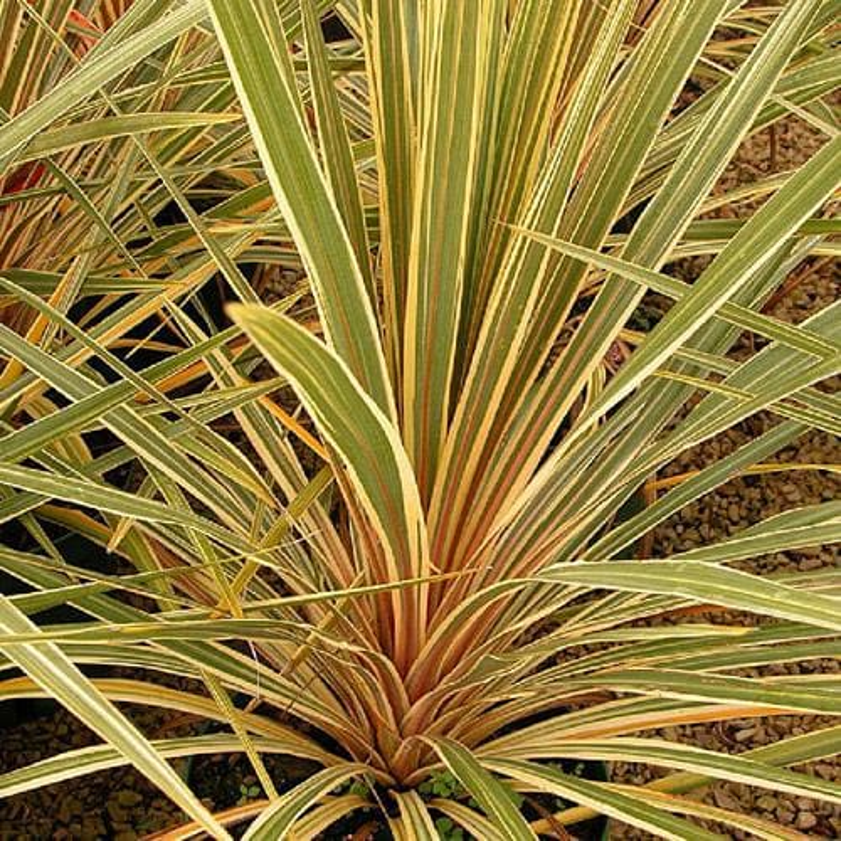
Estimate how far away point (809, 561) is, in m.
2.053
